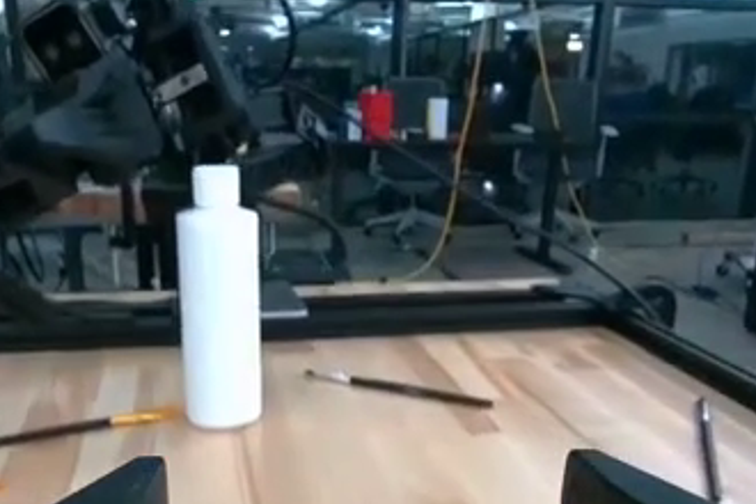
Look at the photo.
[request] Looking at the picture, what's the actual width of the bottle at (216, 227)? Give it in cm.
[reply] Around 4.8 cm
